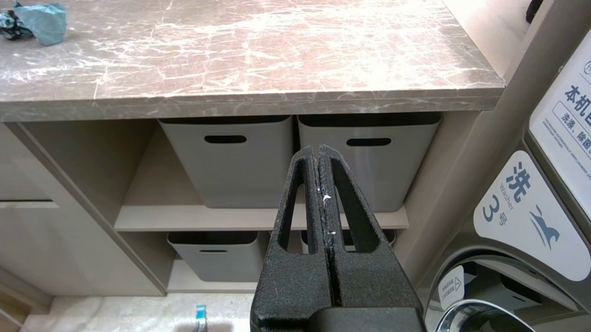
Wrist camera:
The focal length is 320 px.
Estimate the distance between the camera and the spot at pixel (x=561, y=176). 31.4 cm.
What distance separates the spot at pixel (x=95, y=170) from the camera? 71.0 cm.
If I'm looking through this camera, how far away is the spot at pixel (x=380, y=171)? 64.8 cm.
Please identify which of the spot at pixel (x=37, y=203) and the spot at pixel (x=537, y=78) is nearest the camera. The spot at pixel (x=537, y=78).
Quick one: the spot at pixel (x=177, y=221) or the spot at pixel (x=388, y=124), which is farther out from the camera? The spot at pixel (x=177, y=221).
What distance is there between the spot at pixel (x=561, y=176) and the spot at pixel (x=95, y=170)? 81.7 cm.
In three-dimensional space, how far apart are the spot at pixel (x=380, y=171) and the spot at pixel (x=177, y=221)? 50.5 cm.
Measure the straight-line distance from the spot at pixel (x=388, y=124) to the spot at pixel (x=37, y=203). 75.4 cm.
